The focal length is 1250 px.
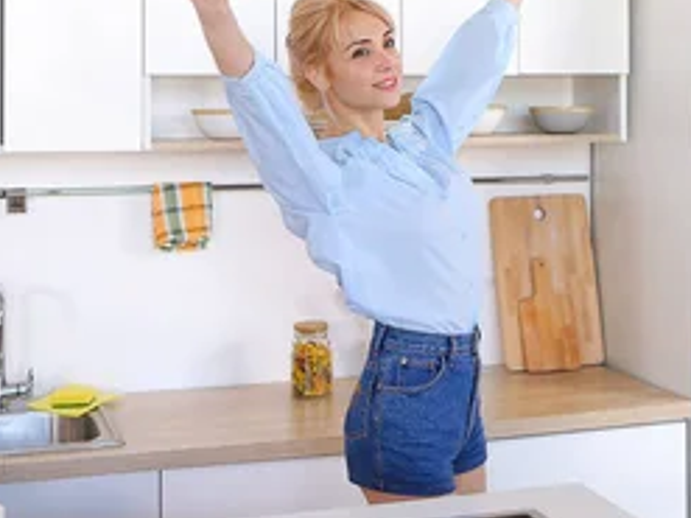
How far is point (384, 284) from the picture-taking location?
6.87 ft

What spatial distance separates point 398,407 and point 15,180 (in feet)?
3.97

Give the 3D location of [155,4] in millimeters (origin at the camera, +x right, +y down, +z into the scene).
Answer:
(-405, -542, 2622)

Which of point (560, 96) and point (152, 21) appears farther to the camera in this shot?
point (560, 96)

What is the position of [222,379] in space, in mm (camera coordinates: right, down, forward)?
(-298, 289, 3041)

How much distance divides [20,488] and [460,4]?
140 centimetres

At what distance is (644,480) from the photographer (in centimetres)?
282

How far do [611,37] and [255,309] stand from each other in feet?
3.50

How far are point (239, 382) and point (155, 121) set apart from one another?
0.66m

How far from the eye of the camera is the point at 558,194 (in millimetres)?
3231

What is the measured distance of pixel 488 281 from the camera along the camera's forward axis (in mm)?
3207

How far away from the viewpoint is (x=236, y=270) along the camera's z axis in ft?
9.96

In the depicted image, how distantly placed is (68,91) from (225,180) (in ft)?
1.74

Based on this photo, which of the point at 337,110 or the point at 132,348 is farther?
the point at 132,348

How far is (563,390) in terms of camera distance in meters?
2.94

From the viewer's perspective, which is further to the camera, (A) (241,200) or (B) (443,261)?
(A) (241,200)

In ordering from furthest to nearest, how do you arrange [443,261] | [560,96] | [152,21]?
[560,96], [152,21], [443,261]

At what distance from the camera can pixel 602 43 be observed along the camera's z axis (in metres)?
2.94

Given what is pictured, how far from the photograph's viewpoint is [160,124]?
2929 millimetres

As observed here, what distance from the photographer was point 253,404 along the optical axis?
9.31 ft

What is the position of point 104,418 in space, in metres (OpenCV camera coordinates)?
(-0.52, 0.34, 2.70)

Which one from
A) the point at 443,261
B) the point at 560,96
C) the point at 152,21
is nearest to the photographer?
the point at 443,261

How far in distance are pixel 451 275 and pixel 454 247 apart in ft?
0.15
